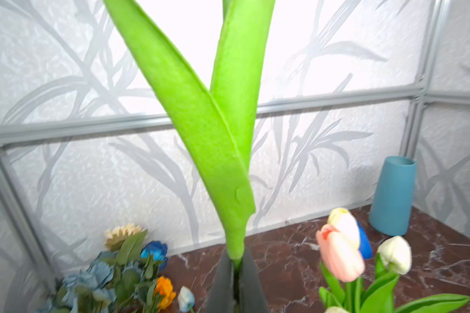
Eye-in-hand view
If a robot told to pick up whichever of the vase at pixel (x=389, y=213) or the blue tulip at pixel (x=156, y=248) is on the right grabbed the wrong one, which did it grab?
Options: the blue tulip | the vase
the blue tulip
For a person standing opposite the camera and facing it, which side of the pink tulip at pixel (x=341, y=256) is the orange bloom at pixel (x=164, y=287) on from their point of view, right or left?
Options: left | right
right
Flicking between left and right images of a stereo camera here, which would appear to jump more: the pink tulip at pixel (x=341, y=256) or the orange bloom?
Options: the pink tulip | the orange bloom
the pink tulip
If a portrait-mode effect kept the foreground crisp and blurred the background, which of the pink tulip at pixel (x=341, y=256) or the vase would end up sharper?
Options: the vase | the pink tulip
the pink tulip
If some code reports x(the blue tulip at pixel (x=156, y=248)) > x(the vase) for this photo, which way across the image, right or left, does its x-axis run?
Options: left | right
left
Would the claim that the pink tulip at pixel (x=341, y=256) is larger than the vase be incorrect for the real objects?
Options: no | yes
yes
